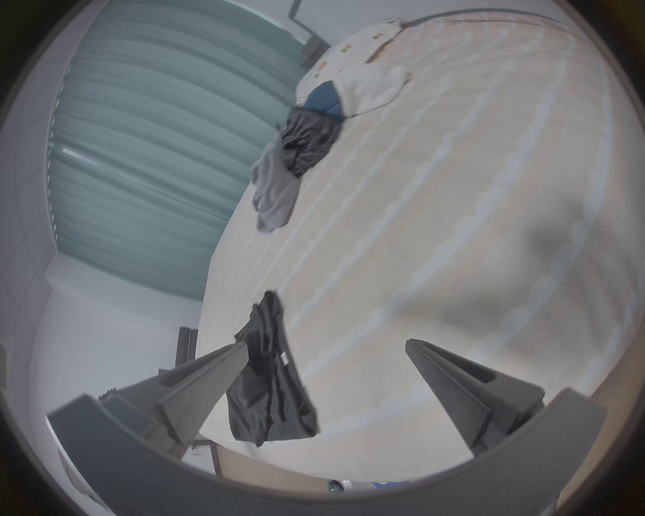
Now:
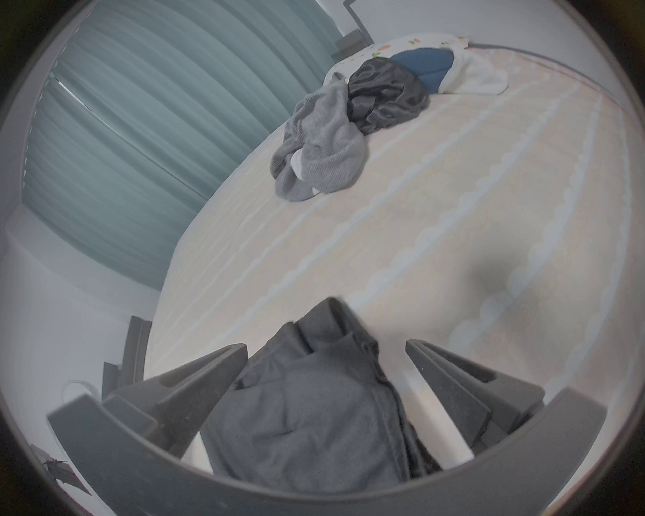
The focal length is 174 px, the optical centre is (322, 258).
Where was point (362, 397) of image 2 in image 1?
[275, 335]
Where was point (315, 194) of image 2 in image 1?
[274, 228]
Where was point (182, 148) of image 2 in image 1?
[196, 182]
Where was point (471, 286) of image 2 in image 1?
[311, 283]
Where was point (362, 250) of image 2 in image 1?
[283, 265]
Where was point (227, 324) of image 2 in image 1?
[240, 312]
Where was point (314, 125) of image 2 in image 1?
[259, 188]
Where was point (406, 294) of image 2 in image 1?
[292, 287]
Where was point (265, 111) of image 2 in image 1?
[257, 134]
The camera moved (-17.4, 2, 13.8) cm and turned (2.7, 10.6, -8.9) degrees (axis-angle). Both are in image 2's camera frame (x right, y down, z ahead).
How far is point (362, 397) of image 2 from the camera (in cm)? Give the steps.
In image 1: (275, 335)
Lens distortion: too large to triangulate
Estimated depth ≈ 10.5 cm
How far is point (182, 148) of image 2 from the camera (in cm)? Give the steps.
In image 1: (196, 182)
Lens distortion: too large to triangulate
Estimated depth ≈ 95.7 cm
